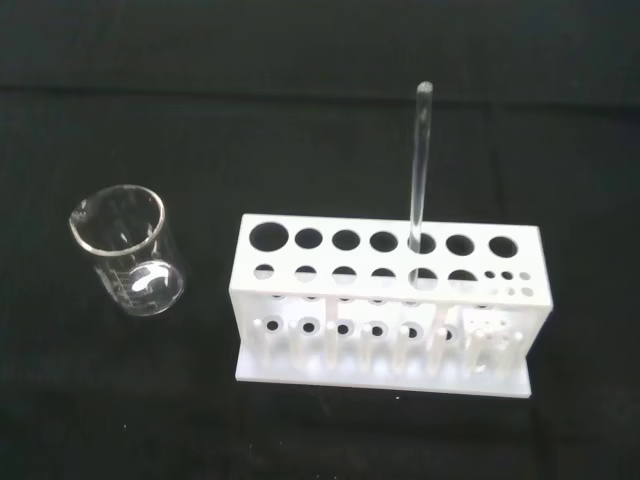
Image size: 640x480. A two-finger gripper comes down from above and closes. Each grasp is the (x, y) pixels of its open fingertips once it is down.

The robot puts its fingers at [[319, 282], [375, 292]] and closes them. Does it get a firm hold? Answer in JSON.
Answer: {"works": false, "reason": "too_narrow"}

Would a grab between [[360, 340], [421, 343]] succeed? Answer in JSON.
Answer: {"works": false, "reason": "off_balance"}

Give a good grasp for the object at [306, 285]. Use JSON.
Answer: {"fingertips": [[405, 113], [405, 145]]}

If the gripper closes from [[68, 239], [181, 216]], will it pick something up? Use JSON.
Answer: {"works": true}

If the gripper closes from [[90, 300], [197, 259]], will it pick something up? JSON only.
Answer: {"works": false, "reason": "slips"}

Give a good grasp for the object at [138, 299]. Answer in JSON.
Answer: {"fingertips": [[69, 260], [180, 217]]}

